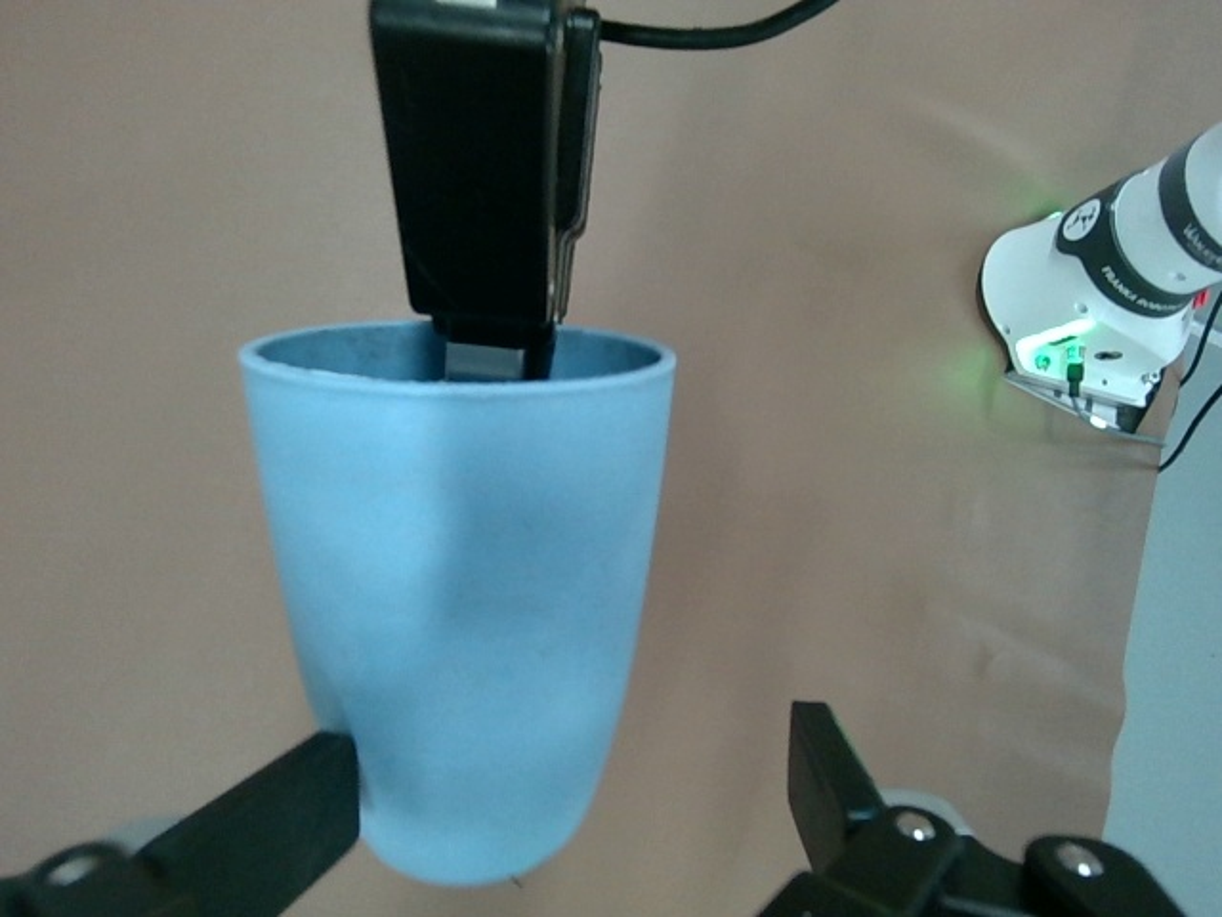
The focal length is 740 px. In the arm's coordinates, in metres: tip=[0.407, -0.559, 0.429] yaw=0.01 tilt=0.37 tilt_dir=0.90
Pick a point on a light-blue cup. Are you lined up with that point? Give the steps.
Light-blue cup: pixel (461, 524)
Going straight down, the gripper lands at: (570, 746)
Offset right in the image ≈ -0.026 m
Offset up in the image ≈ 0.044 m
Image right, in the arm's axes = (cos(yaw), sin(yaw)) = (cos(0.01), sin(0.01)) = (1.000, 0.010)
Image up, in the arm's axes = (-sin(yaw), cos(yaw)) = (-0.010, 1.000)
Move = offset right × image right + offset up × image up = -0.026 × (1.000, 0.010) + 0.044 × (-0.010, 1.000) = (-0.026, 0.044) m
New position = tip + move = (0.407, -0.559) + (-0.026, 0.044) = (0.381, -0.515) m
Distance to move = √((-0.026)² + 0.044²) = 0.051 m
Lined up (within 0.02 m)? 0.051 ≥ 0.02, so no
